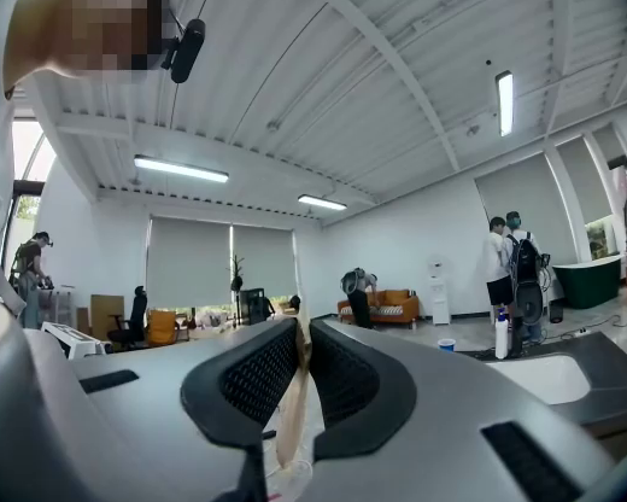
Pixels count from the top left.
1. Depth comparison between pixel [185, 275] and pixel [297, 298]: which is farther? Tell me briefly.
Pixel [297, 298] is more distant.
2. which of pixel [464, 286] and pixel [174, 316] does the camera see from farther away
Tell me briefly.
My answer is pixel [464, 286].
3. Pixel [419, 208] — depth? Tell me briefly.
3.49 metres from the camera.
4. Judging from the image, how far is pixel [185, 275] from pixel [199, 221]? Tell me briefly.
Best guess: 1.17 metres.
5. How far is pixel [300, 184] from where the picture was taken? Tell me briefly.
I'd say 3.19 metres.
